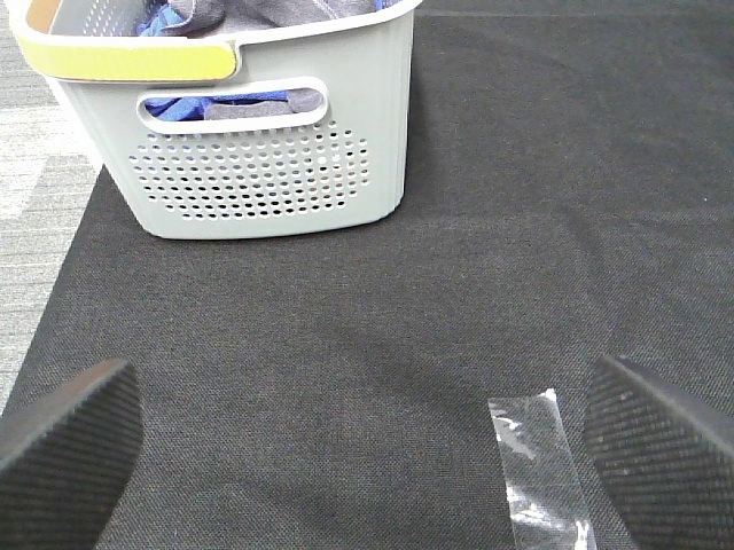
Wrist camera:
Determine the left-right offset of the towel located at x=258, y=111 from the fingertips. 6.6 centimeters to the left
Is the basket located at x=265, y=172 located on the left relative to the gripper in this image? Yes
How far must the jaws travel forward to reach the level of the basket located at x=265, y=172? 30.7 centimeters
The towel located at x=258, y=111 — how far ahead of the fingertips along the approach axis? 27.9 centimeters
